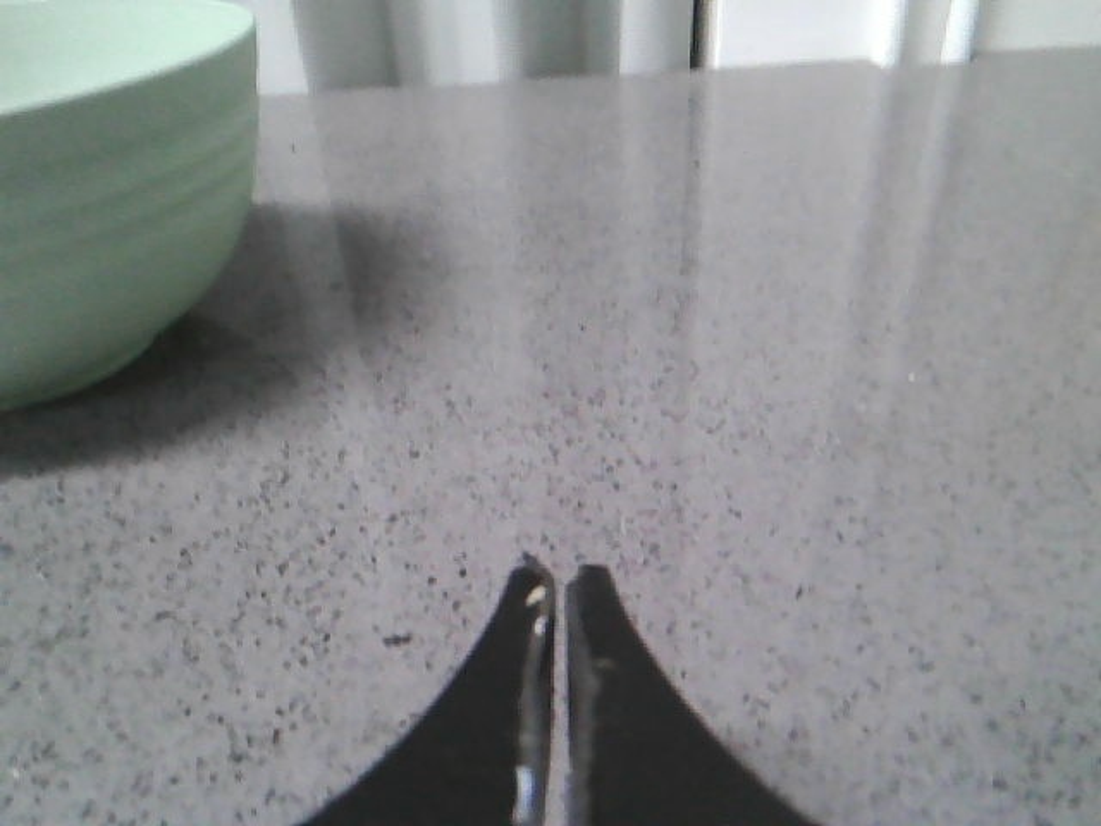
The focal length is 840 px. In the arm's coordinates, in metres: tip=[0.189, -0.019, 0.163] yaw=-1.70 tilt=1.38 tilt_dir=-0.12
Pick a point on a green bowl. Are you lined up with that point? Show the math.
Green bowl: pixel (102, 188)
Where the gripper would land, going straight down: below the picture
Gap right in the picture ~ -0.108 m
Gap up in the picture ~ 0.126 m
Picture right, in the arm's axes = (cos(yaw), sin(yaw)) = (cos(-1.70), sin(-1.70)) = (-0.129, -0.992)
Picture up, in the arm's axes = (-sin(yaw), cos(yaw)) = (0.992, -0.129)
Move = gap right * picture right + gap up * picture up = -0.108 * (-0.129, -0.992) + 0.126 * (0.992, -0.129) = (0.139, 0.091) m
Target = tip + move = (0.189, -0.019) + (0.139, 0.091) = (0.328, 0.072) m
Distance to move = sqrt(0.139**2 + 0.091**2) = 0.166 m
Lined up (within 0.02 m)? 0.166 >= 0.02, so no
